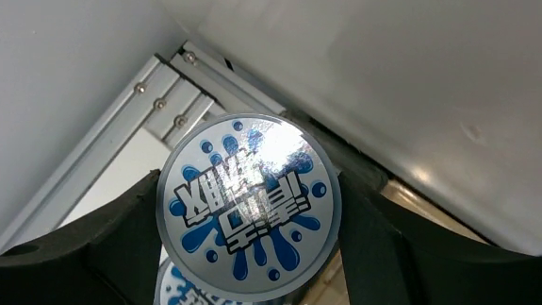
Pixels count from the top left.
Question: Determine the physical width of the blue splash label located at 248,224.
Answer: 5.8cm.

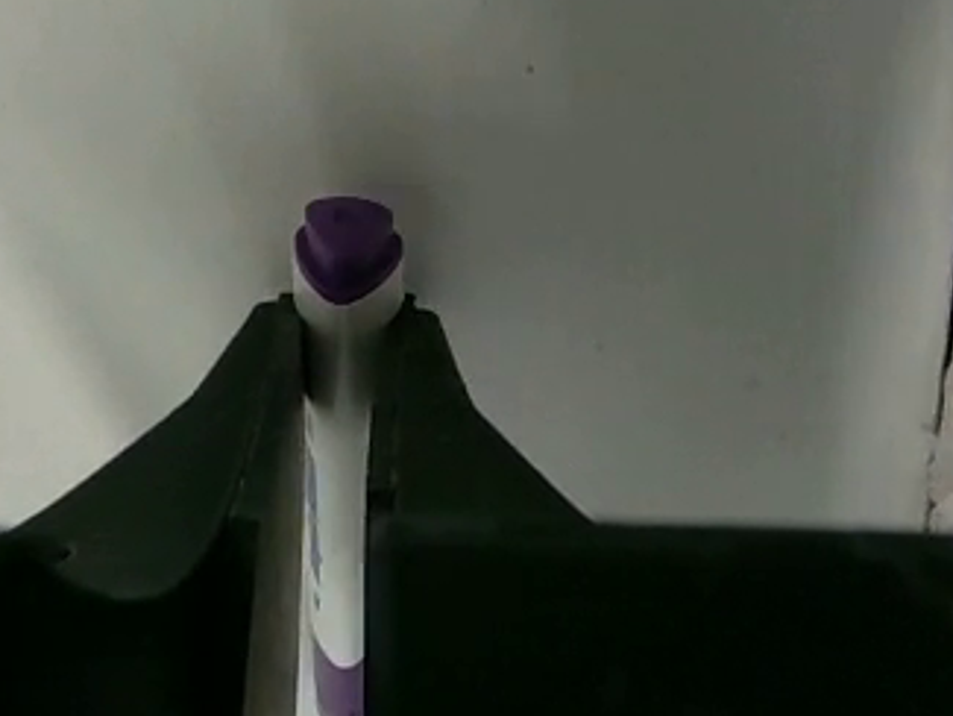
Question: Determine the physical width of the purple cap located at 344,247.
Answer: 1.3cm.

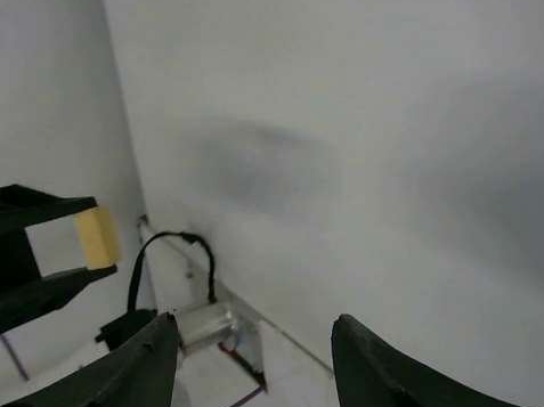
Question: Determine the physical width of the pale yellow block located at 94,224.
Answer: 1.8cm.

